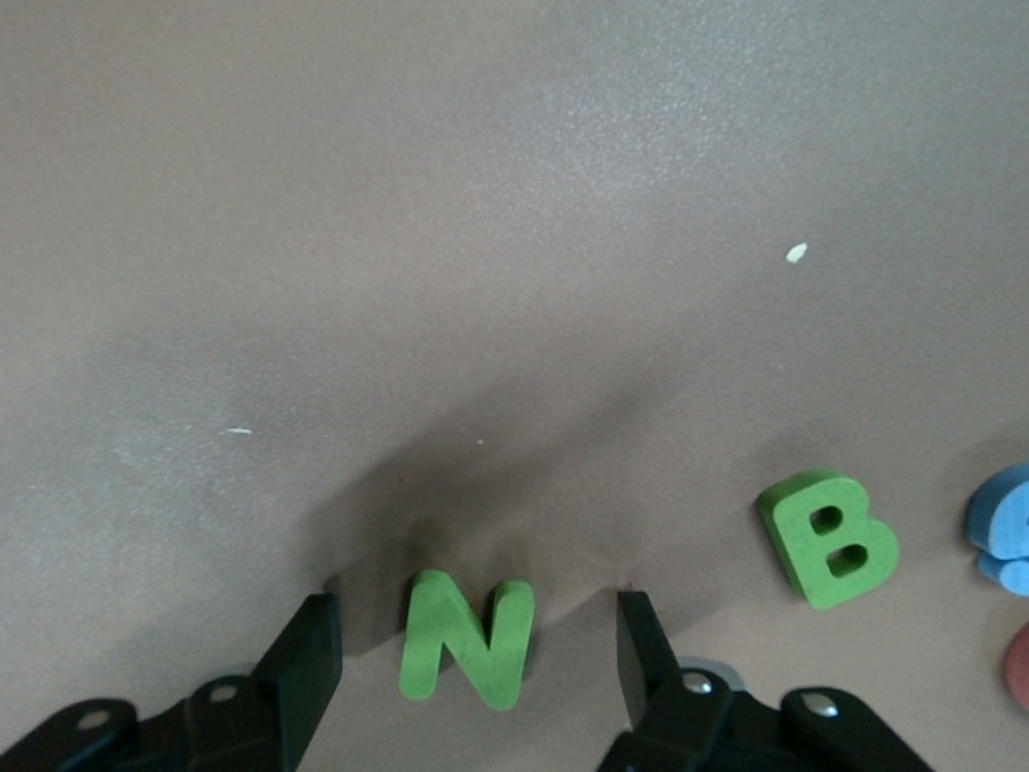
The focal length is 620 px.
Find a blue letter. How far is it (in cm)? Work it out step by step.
Position in the image: (1005, 521)
Edges: (996, 473), (996, 583)
Size in the image = 583 - 473 = 110 px
Actual size ≈ 2.6 cm
Distance = focal length * actual size / size in the image = 620 * 2.6 / 110 = 14.7 cm
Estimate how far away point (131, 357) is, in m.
0.140
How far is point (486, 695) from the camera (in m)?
0.149
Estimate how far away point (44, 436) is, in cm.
14.3
